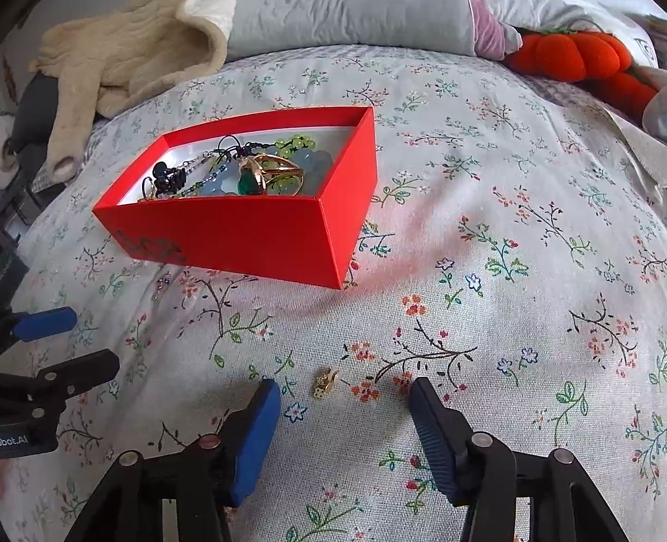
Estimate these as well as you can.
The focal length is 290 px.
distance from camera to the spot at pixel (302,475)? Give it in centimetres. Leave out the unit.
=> 9.2
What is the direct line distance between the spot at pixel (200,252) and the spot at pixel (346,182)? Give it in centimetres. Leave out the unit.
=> 8.9
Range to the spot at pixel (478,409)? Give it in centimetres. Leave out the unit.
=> 9.8
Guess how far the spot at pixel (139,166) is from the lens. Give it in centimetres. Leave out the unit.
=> 18.4
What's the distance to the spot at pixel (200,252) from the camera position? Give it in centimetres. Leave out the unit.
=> 15.3
